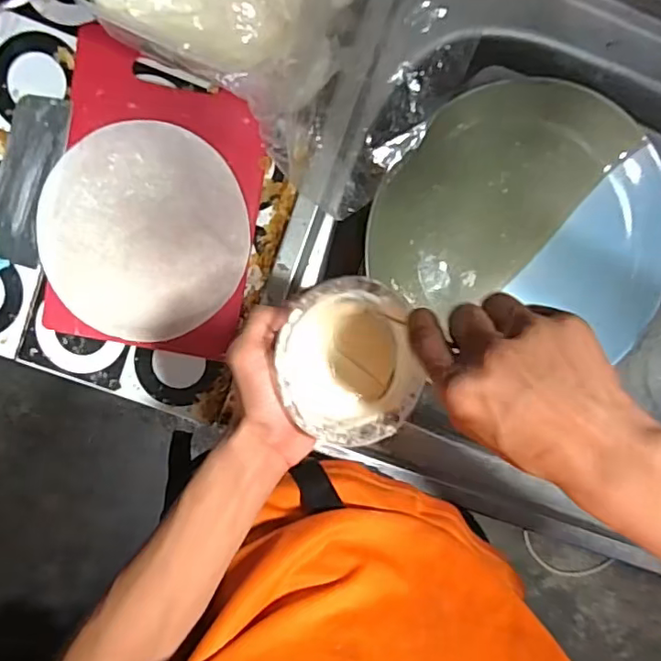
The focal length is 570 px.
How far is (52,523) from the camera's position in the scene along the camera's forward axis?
49.41 inches

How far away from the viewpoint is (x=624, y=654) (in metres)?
1.595

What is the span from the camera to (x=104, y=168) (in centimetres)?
51.4

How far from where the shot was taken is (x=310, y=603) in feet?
1.240

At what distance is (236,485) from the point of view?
36.9cm

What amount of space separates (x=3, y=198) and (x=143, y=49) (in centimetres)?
18.6

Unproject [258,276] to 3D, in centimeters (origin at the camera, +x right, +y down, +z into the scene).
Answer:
(-6.9, -5.1, 54.1)

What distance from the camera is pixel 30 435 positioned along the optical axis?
4.202ft

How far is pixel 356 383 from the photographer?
405mm

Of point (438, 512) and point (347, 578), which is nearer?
point (347, 578)

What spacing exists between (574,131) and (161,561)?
0.482 m

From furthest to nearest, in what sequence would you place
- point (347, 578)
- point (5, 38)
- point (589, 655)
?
point (589, 655) → point (5, 38) → point (347, 578)

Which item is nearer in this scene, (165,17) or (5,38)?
(165,17)

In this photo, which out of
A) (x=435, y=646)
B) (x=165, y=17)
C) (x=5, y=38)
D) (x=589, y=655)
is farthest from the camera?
(x=589, y=655)

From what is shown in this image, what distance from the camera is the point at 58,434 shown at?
49.78 inches

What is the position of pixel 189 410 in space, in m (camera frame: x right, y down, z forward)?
(-0.142, 0.081, 0.553)

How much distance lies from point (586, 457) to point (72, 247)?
1.485 ft

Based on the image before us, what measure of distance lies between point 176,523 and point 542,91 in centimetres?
45.5

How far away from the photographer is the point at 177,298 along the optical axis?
53.1cm

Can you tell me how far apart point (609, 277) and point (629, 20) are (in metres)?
0.241

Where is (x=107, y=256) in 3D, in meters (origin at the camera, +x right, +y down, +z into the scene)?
(-0.209, -0.069, 0.519)

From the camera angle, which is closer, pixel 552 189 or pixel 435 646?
pixel 435 646

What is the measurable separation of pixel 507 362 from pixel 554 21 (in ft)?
1.389
